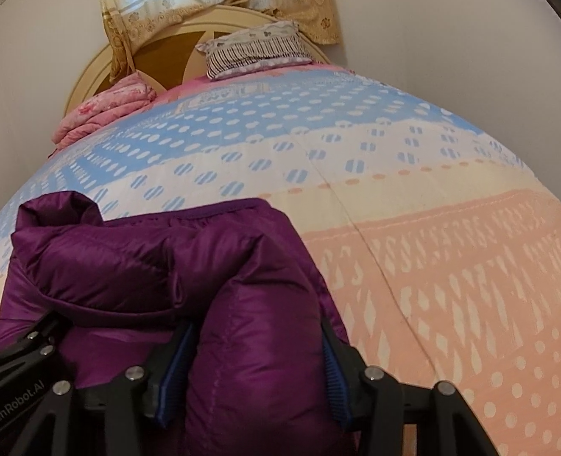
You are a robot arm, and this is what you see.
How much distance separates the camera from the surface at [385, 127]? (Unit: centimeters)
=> 37.6 cm.
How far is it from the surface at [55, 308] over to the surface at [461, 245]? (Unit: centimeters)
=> 27.5 cm.
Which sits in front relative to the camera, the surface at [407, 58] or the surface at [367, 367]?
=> The surface at [367, 367].
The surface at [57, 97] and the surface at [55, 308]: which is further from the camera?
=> The surface at [57, 97].
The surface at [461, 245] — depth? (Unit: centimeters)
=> 17.7 cm.
